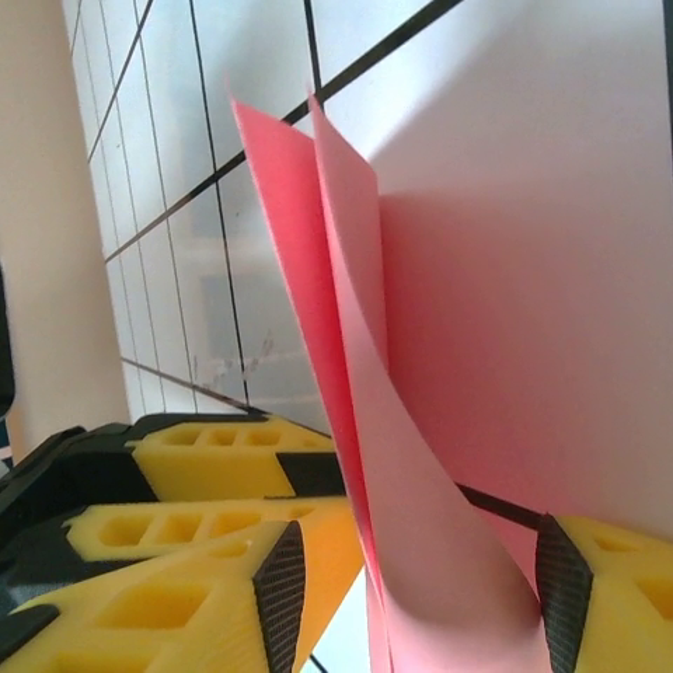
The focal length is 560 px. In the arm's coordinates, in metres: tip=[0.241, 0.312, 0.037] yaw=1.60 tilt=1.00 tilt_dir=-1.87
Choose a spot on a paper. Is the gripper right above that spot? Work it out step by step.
Paper: at (457, 609)
Where the gripper would land: (421, 546)
Error right in the image ~ 0.004 m
Error up in the image ~ -0.011 m
Image right, in the arm's axes = (cos(yaw), sin(yaw)) = (cos(1.60), sin(1.60)) = (-0.029, 1.000)
Image up, in the arm's axes = (-sin(yaw), cos(yaw)) = (-1.000, -0.029)
Move = error right * image right + error up * image up = 0.004 * (-0.029, 1.000) + (-0.011) * (-1.000, -0.029) = (0.011, 0.004) m
Goal = tip + move = (0.241, 0.312) + (0.011, 0.004) = (0.252, 0.316) m
Distance to move = sqrt(0.011**2 + 0.004**2) = 0.012 m
Lined up (within 0.02 m)? 0.012 < 0.02, so yes
